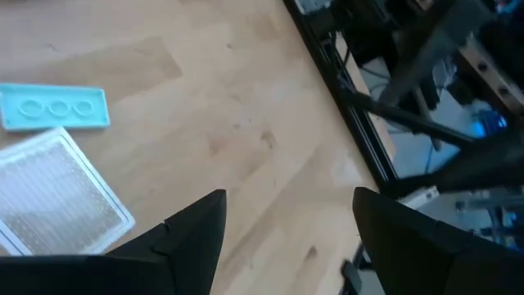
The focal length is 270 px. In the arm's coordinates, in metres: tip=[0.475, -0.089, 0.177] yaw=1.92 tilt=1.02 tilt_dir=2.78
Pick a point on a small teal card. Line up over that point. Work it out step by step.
Small teal card: at (54, 108)
Spot straight below the gripper: (136, 221)
Gap right in the image ≈ -0.069 m
Gap up in the image ≈ 0.078 m
Image right, in the arm's axes = (cos(yaw), sin(yaw)) = (cos(1.92), sin(1.92)) = (-0.342, 0.940)
Image up, in the arm's axes = (-sin(yaw), cos(yaw)) = (-0.940, -0.342)
Move = gap right × image right + gap up × image up = -0.069 × (-0.342, 0.940) + 0.078 × (-0.940, -0.342) = (-0.050, -0.092) m
Target = tip + move = (0.475, -0.089) + (-0.050, -0.092) = (0.425, -0.181) m
Distance to move = √((-0.050)² + (-0.092)²) = 0.105 m
Lined up before the move (within 0.02 m)? 0.105 ≥ 0.02, so no
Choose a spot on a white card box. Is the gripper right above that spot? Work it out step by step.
White card box: at (56, 192)
Spot straight below the gripper: (136, 221)
Gap right in the image ≈ -0.055 m
Gap up in the image ≈ 0.016 m
Image right, in the arm's axes = (cos(yaw), sin(yaw)) = (cos(1.92), sin(1.92)) = (-0.342, 0.940)
Image up, in the arm's axes = (-sin(yaw), cos(yaw)) = (-0.940, -0.342)
Move = gap right × image right + gap up × image up = -0.055 × (-0.342, 0.940) + 0.016 × (-0.940, -0.342) = (0.004, -0.057) m
Target = tip + move = (0.475, -0.089) + (0.004, -0.057) = (0.479, -0.146) m
Distance to move = √(0.004² + (-0.057)²) = 0.057 m
Lined up (within 0.02 m)? 0.057 ≥ 0.02, so no
